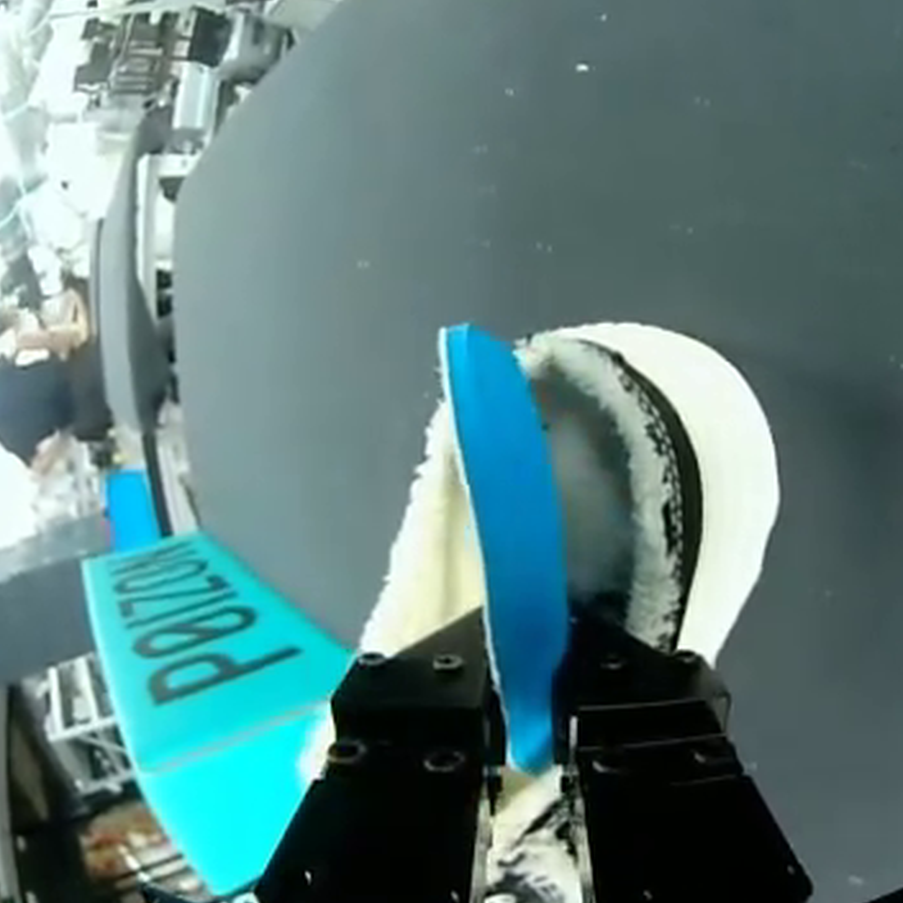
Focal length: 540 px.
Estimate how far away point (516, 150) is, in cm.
15.9
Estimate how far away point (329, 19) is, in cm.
23.3
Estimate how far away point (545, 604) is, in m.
0.086
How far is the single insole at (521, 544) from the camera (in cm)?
8.7
